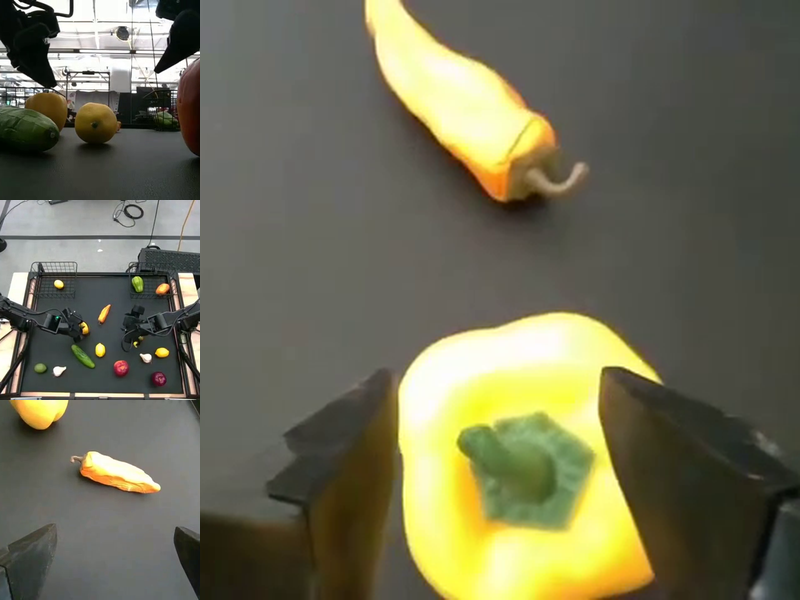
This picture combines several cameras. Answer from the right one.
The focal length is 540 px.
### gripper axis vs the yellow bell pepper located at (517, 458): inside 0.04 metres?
yes

